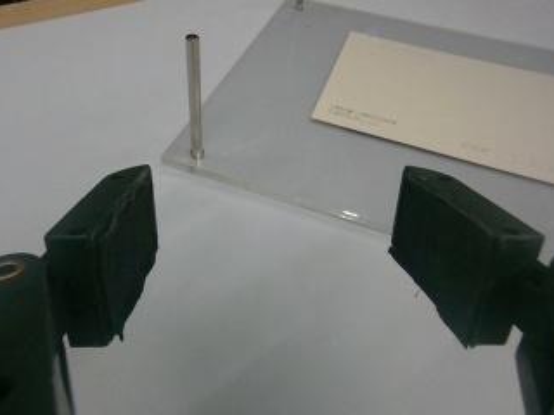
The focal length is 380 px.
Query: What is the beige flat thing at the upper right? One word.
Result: Card
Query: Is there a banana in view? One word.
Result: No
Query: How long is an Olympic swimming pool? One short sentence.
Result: An Olympic swimming pool is 50 metres long.
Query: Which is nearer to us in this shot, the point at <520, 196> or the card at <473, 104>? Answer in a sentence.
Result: The nearer one is the point at <520, 196>.
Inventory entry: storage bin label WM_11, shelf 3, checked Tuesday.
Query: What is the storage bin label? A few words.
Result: WM_11
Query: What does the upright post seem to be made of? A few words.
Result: Shiny metal
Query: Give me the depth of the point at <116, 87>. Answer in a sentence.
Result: That's 9.7 in.
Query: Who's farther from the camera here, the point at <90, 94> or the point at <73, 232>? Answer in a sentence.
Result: That would be the point at <90, 94>.
